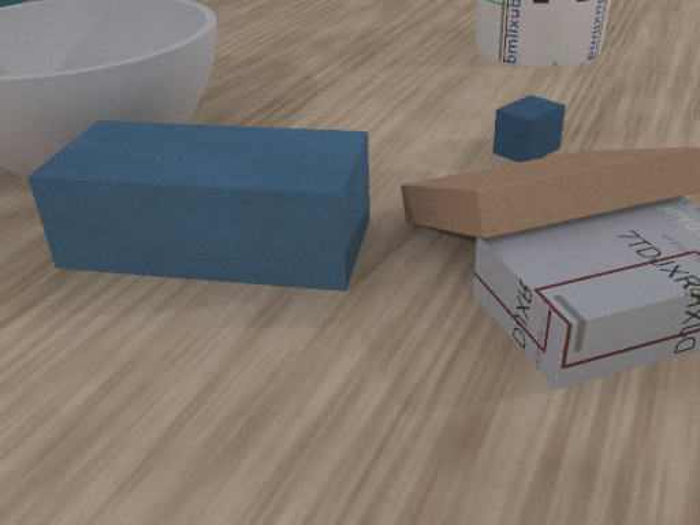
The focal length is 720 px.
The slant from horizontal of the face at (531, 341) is 90 deg.
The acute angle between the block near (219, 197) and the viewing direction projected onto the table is 78 deg.
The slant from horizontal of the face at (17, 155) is 57 deg.
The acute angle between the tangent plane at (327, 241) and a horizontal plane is 90 deg.
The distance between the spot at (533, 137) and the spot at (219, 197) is 7in.
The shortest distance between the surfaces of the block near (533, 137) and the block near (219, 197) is 4in.
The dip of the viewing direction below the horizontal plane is 33 deg.
